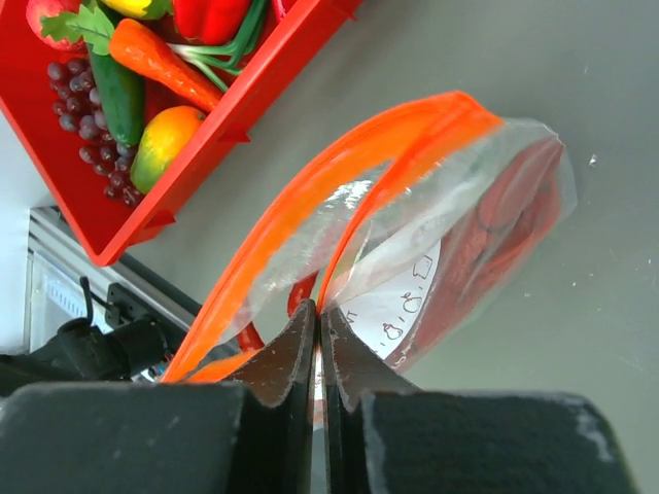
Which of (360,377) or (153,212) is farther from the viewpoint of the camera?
(153,212)

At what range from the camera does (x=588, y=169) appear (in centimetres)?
27.4

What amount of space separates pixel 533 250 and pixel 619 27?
0.152 meters

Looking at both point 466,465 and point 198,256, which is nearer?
point 466,465

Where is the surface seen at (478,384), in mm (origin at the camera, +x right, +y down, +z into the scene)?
(128, 115, 346)

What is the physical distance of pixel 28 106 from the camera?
467 millimetres

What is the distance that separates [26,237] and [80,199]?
28.8 cm

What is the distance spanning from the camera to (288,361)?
9.0cm

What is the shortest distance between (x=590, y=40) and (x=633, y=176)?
0.093 m

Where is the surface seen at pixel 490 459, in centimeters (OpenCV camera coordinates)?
(1.2, 1.6, 3.0)

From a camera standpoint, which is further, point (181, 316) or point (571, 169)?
point (181, 316)

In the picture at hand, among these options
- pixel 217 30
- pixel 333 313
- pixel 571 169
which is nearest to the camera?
pixel 333 313

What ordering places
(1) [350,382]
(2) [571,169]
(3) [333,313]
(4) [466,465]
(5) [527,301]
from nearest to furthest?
(4) [466,465] < (1) [350,382] < (3) [333,313] < (2) [571,169] < (5) [527,301]

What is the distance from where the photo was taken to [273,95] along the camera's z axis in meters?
0.360

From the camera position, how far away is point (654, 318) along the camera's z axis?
0.275 m

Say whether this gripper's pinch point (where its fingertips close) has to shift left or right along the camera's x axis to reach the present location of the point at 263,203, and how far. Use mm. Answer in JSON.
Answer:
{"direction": "left", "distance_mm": 64}

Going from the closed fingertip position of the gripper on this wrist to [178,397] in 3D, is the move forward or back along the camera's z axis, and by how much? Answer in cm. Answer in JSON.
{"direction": "back", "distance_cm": 11.6}

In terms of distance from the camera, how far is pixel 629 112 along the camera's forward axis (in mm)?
257

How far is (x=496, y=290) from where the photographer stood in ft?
1.025

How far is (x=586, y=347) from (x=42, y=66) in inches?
25.18

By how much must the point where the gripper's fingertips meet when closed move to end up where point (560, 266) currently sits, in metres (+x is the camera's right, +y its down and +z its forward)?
(0.174, -0.009, 0.147)

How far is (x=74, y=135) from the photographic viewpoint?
0.478 metres

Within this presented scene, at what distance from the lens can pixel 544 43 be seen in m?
0.270

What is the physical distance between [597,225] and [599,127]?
6.7cm

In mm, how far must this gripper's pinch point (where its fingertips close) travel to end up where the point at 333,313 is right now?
18

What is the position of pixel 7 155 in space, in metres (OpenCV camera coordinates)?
(-0.458, -0.135, 0.568)

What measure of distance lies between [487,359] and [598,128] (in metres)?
0.193
